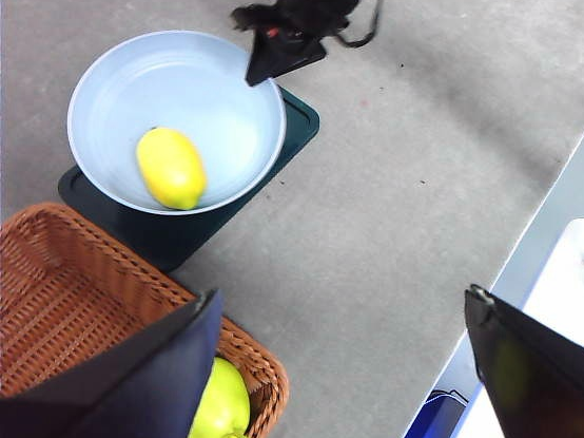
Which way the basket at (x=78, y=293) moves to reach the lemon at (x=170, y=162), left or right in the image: right.
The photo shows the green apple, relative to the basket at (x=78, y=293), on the right.
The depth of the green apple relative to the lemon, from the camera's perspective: closer.
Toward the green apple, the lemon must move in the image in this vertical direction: down.
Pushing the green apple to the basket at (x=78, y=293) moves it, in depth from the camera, farther
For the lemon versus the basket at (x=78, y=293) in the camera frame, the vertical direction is up.
